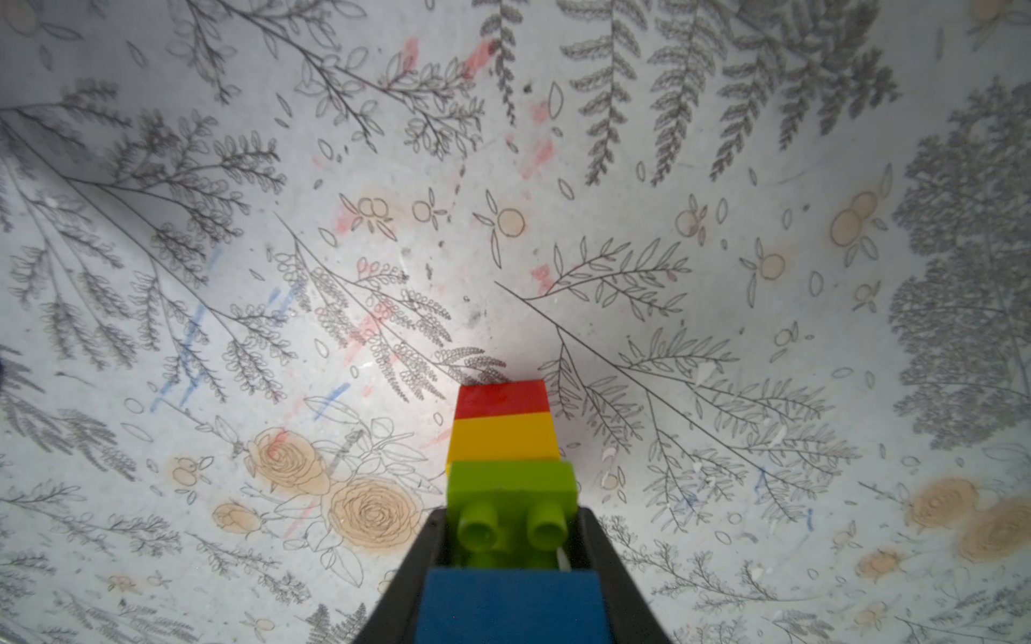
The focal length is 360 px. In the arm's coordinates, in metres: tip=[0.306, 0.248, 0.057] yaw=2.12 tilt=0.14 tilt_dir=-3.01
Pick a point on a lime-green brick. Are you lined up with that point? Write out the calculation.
Lime-green brick: pixel (510, 482)
Going straight down, the gripper lands at: (512, 527)
Gap right in the image ≈ -0.001 m
Gap up in the image ≈ 0.016 m
Image right, in the arm's axes = (cos(yaw), sin(yaw)) = (cos(2.12), sin(2.12)) = (-0.522, 0.853)
Image up, in the arm's axes = (-sin(yaw), cos(yaw)) = (-0.853, -0.522)
Move = gap right · image right + gap up · image up = -0.001 · (-0.522, 0.853) + 0.016 · (-0.853, -0.522) = (-0.013, -0.009) m
Goal = tip + move = (0.306, 0.248) + (-0.013, -0.009) = (0.293, 0.239) m
Length of the move = √((-0.013)² + (-0.009)²) = 0.016 m
Lined up (within 0.02 m)? 0.016 < 0.02, so yes
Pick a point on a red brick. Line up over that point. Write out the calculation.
Red brick: pixel (500, 399)
Going straight down, the gripper lands at: (512, 527)
Gap right in the image ≈ -0.002 m
Gap up in the image ≈ 0.015 m
Image right, in the arm's axes = (cos(yaw), sin(yaw)) = (cos(2.12), sin(2.12)) = (-0.522, 0.853)
Image up, in the arm's axes = (-sin(yaw), cos(yaw)) = (-0.853, -0.522)
Move = gap right · image right + gap up · image up = -0.002 · (-0.522, 0.853) + 0.015 · (-0.853, -0.522) = (-0.012, -0.010) m
Goal = tip + move = (0.306, 0.248) + (-0.012, -0.010) = (0.294, 0.238) m
Length of the move = √((-0.012)² + (-0.010)²) = 0.016 m
Lined up before the move (within 0.02 m)? 0.016 < 0.02, so yes
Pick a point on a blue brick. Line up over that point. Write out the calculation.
Blue brick: pixel (510, 602)
Going straight down, the gripper lands at: (512, 527)
Gap right in the image ≈ -0.002 m
Gap up in the image ≈ 0.014 m, ignoring height (the point only appears below the landing spot because of the viewpoint)
Image right, in the arm's axes = (cos(yaw), sin(yaw)) = (cos(2.12), sin(2.12)) = (-0.522, 0.853)
Image up, in the arm's axes = (-sin(yaw), cos(yaw)) = (-0.853, -0.522)
Move = gap right · image right + gap up · image up = -0.002 · (-0.522, 0.853) + 0.014 · (-0.853, -0.522) = (-0.011, -0.009) m
Goal = tip + move = (0.306, 0.248) + (-0.011, -0.009) = (0.295, 0.239) m
Length of the move = √((-0.011)² + (-0.009)²) = 0.014 m
Lined up before the move (within 0.02 m)? 0.014 < 0.02, so yes
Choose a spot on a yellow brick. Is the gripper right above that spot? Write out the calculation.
Yellow brick: pixel (502, 440)
Going straight down, the gripper lands at: (512, 527)
Gap right in the image ≈ -0.002 m
Gap up in the image ≈ 0.014 m
Image right, in the arm's axes = (cos(yaw), sin(yaw)) = (cos(2.12), sin(2.12)) = (-0.522, 0.853)
Image up, in the arm's axes = (-sin(yaw), cos(yaw)) = (-0.853, -0.522)
Move = gap right · image right + gap up · image up = -0.002 · (-0.522, 0.853) + 0.014 · (-0.853, -0.522) = (-0.011, -0.009) m
Goal = tip + move = (0.306, 0.248) + (-0.011, -0.009) = (0.295, 0.239) m
Length of the move = √((-0.011)² + (-0.009)²) = 0.014 m
Lined up (within 0.02 m)? 0.014 < 0.02, so yes
